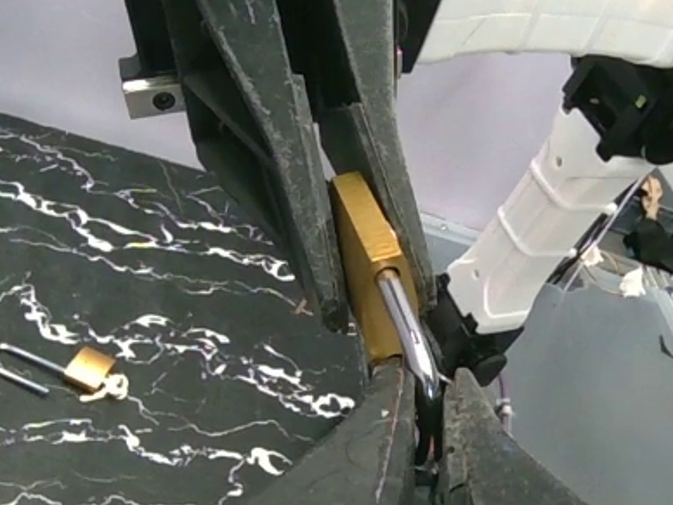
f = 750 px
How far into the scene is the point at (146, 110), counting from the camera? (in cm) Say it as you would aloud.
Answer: twenty-two centimetres
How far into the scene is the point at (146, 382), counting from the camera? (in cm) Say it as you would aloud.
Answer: sixty-one centimetres
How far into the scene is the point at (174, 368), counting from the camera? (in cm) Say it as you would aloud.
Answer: sixty-three centimetres
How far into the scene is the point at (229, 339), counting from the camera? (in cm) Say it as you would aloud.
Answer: sixty-seven centimetres
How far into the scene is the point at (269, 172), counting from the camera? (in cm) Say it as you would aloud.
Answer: eighteen centimetres
